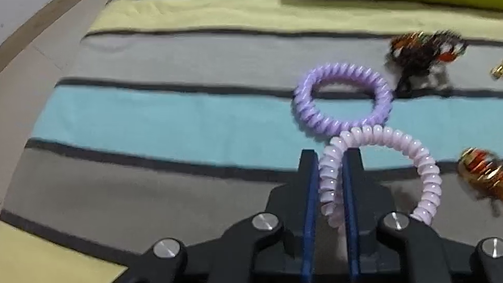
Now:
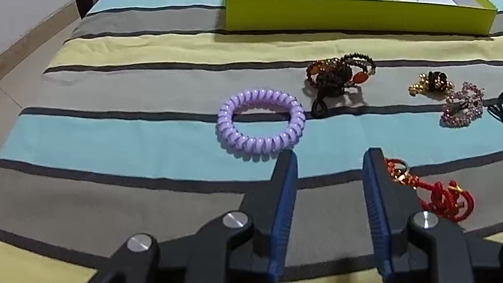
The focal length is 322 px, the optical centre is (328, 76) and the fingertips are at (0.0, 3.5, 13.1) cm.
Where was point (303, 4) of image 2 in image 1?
out of view
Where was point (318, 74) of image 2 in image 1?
[403, 49]
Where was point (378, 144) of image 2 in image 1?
[467, 133]
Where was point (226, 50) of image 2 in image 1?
[297, 16]
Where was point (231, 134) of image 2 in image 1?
[312, 116]
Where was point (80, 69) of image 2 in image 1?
[127, 33]
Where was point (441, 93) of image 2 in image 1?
out of view
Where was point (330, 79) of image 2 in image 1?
[418, 56]
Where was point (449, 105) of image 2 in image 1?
out of view
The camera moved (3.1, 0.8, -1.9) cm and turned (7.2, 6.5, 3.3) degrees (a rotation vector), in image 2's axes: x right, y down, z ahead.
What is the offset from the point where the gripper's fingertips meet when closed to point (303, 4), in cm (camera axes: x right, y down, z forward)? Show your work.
Same point in image 1: out of view, so can't triangulate
Depth by eye ~ 27.0 cm
Right of the camera = (x - centre x) * depth / focal length = (303 - 328) * 27.0 / 322 = -2.1 cm
Down from the camera = (y - centre y) * depth / focal length = (4 - 76) * 27.0 / 322 = -6.0 cm
Offset = (right, down, depth) - fingertips = (-2.1, -6.0, 27.0) - (0.0, 3.5, 13.1) = (-2.1, -9.5, 13.9) cm
Would closing now pinch that exact spot? no
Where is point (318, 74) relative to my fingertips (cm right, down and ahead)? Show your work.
Same point in image 1: (403, 49)
Lens distortion: small
Corrected for the turn = (403, 49) rotated by (-7.2, -6.5, -3.3) degrees = (365, 87)
Disparity in x = 365 - 318 = 47 px
Pixels from centre = 365 - 328 = 37 px
Depth = (focal length * move right - pixels from centre * move ahead) / disparity = (322 * 3.1 - 37 * (-1.9)) / 47 = (998.2 - (-70.3)) / 47 = 1068.5 / 47 = 22.7 cm
Right of the camera = (x - centre x) * depth / focal length = (318 - 328) * 22.7 / 322 = -0.7 cm
Down from the camera = (y - centre y) * depth / focal length = (74 - 76) * 22.7 / 322 = -0.1 cm
Offset = (right, down, depth) - fingertips = (-0.7, -0.1, 22.7) - (0.0, 3.5, 13.1) = (-0.7, -3.6, 9.6) cm
Would closing now pinch that exact spot? no
